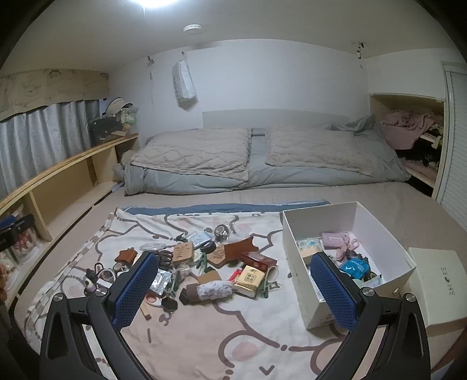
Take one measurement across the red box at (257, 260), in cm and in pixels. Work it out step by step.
Real span: about 8.9 cm
Edges: (240, 254), (273, 267)
Span in the image = sqrt((273 - 240)^2 + (267 - 254)^2) = 35 px
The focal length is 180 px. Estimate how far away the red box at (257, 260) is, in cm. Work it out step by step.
Distance = focal length * real span / span in the image = 180 * 8.9 / 35 = 45.8 cm
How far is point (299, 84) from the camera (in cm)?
105.9
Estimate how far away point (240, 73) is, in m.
1.040
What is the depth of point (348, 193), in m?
0.794
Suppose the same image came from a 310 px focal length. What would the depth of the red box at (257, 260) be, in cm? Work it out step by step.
Distance = focal length * real span / span in the image = 310 * 8.9 / 35 = 78.8 cm
